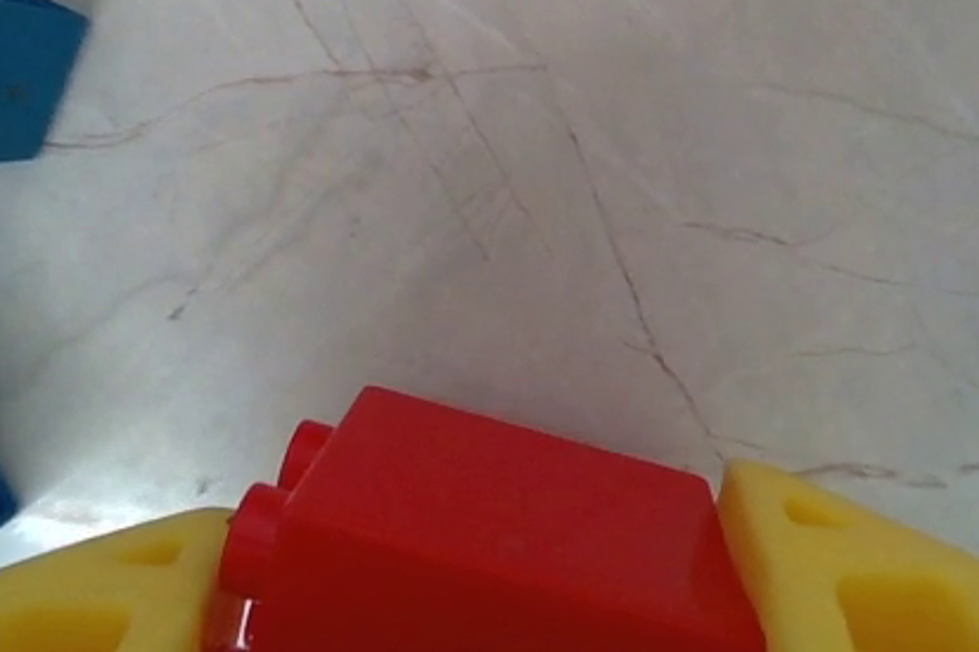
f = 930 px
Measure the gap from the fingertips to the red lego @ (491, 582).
26 millimetres.
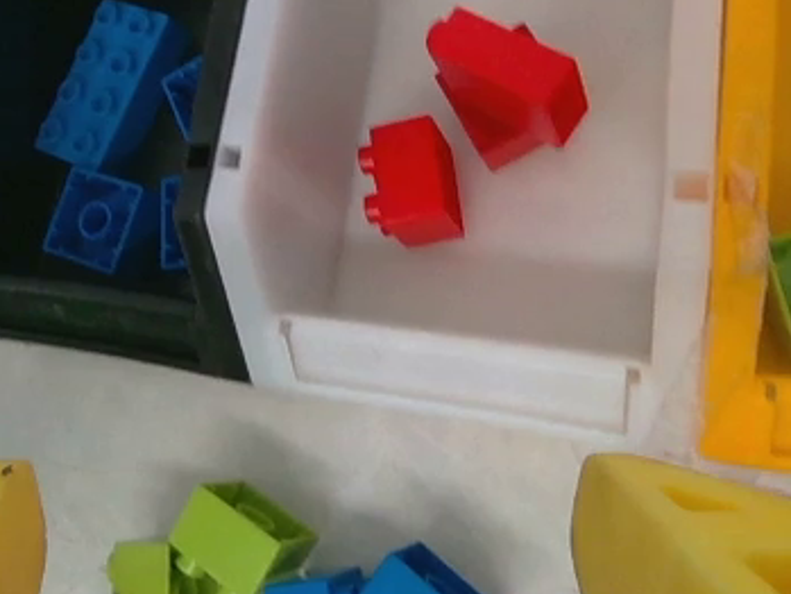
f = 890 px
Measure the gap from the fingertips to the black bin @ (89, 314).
201 millimetres.
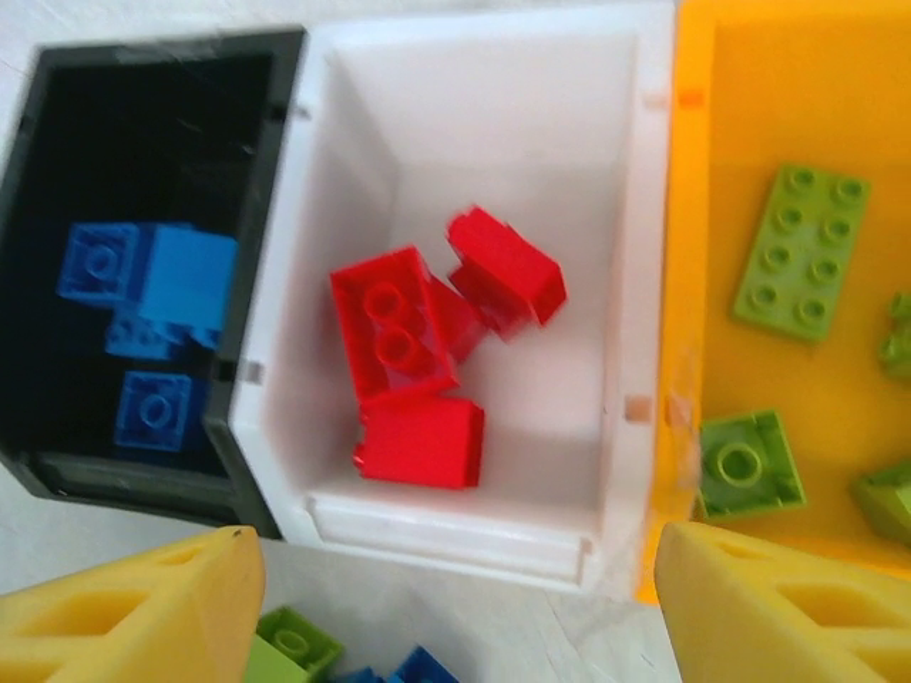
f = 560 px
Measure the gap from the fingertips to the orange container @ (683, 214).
110 millimetres.
